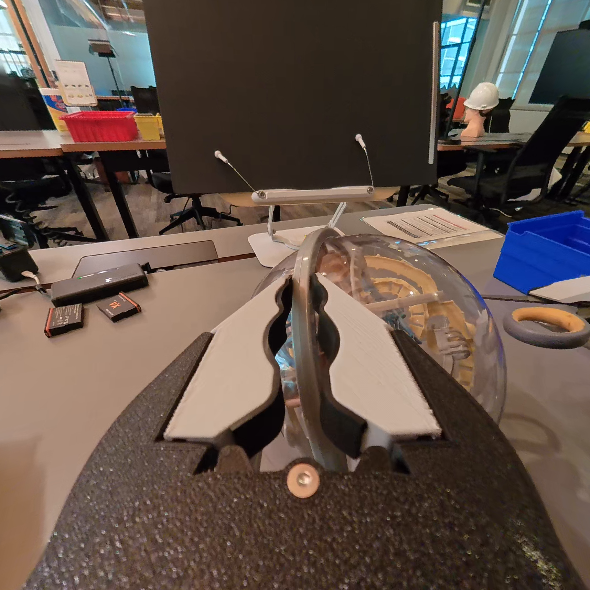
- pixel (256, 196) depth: 46cm
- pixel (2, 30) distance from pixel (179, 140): 673cm
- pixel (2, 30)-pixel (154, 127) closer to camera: pixel (154, 127)
